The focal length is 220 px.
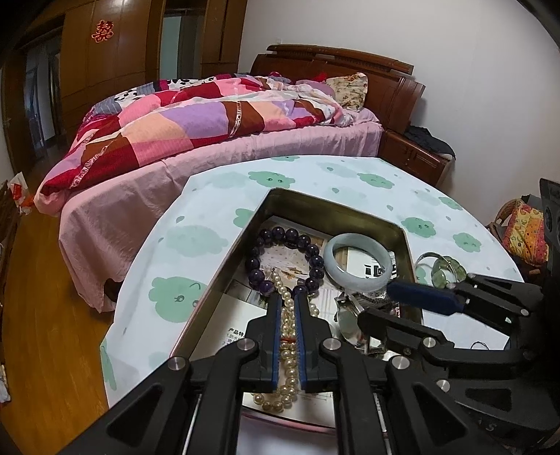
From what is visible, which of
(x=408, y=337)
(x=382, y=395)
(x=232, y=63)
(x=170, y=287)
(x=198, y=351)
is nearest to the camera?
(x=382, y=395)

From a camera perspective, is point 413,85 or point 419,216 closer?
point 419,216

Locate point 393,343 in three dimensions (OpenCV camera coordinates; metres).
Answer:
(0.058, 0.059, 0.093)

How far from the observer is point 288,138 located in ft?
3.153

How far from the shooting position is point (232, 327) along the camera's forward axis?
0.491 ft

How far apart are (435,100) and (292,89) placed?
45.10 inches

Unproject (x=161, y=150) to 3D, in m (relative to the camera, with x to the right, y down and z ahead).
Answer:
(-0.392, -0.261, 0.641)

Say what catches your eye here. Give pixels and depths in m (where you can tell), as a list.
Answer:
- pearl necklace [288,330]
- bed [210,137]: 0.755 m
- pale jade bangle [359,279]
- open metal tin [356,213]: 0.221 m
- purple bead bracelet [283,235]

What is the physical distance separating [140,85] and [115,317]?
315.7 cm

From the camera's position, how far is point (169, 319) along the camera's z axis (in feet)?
0.475

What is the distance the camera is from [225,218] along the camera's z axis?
0.801ft

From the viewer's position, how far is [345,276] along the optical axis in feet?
0.614

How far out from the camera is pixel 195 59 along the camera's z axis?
2.319m

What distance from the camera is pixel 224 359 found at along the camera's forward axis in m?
0.067

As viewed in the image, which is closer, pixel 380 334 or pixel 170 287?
pixel 380 334

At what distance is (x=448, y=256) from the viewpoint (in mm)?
228

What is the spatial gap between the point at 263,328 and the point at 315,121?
48.91 inches

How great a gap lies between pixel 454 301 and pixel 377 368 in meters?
0.083
